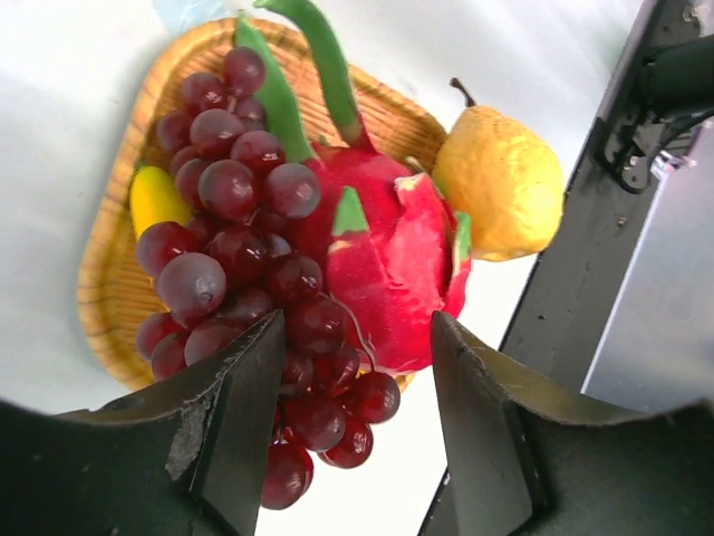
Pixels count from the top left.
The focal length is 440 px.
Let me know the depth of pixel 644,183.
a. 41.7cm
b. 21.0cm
a
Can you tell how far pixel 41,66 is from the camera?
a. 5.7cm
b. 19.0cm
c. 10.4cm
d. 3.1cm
b
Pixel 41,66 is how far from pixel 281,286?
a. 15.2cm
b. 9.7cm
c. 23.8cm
a
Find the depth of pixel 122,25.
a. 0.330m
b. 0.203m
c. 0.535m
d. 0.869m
b
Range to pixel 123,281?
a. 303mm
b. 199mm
b
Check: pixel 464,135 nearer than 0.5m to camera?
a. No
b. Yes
b
